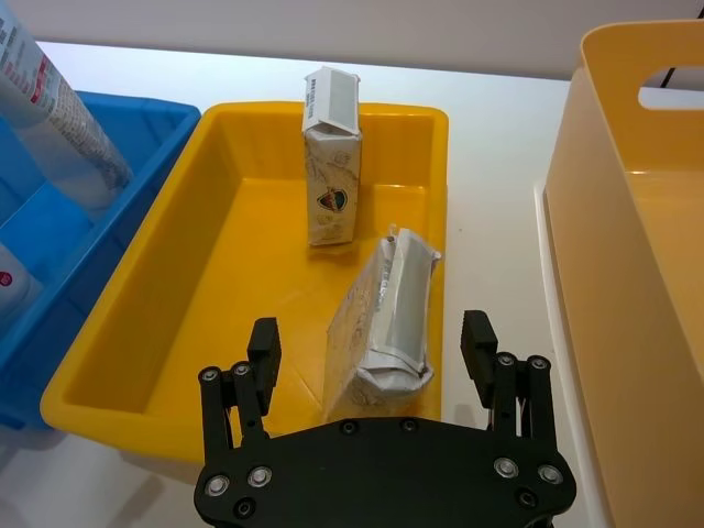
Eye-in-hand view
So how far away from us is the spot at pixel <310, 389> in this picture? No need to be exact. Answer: 0.26 meters.
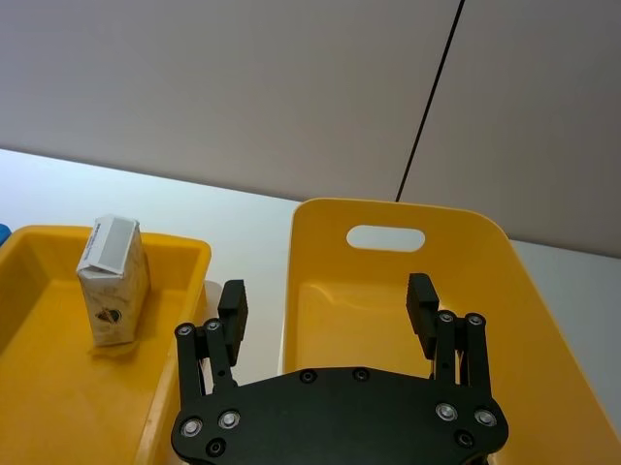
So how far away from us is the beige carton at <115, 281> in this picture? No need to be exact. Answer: 0.29 meters.
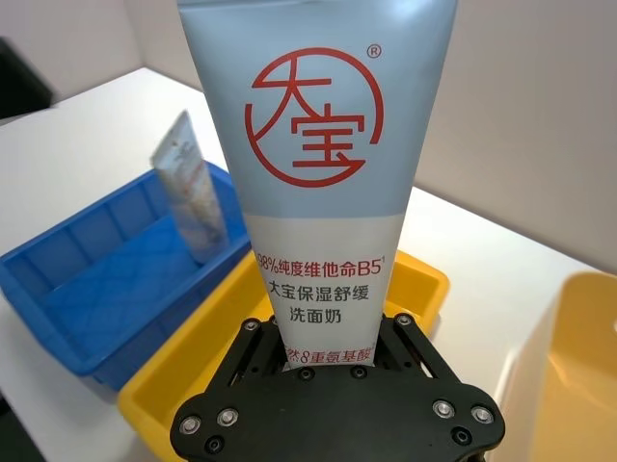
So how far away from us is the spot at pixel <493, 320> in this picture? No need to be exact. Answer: 0.39 meters.
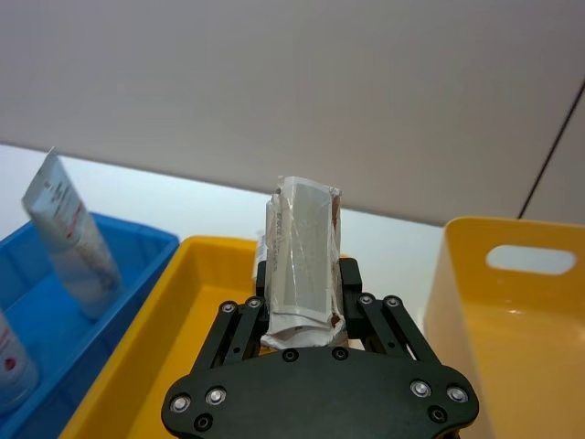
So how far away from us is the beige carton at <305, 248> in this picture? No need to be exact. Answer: 0.15 meters.
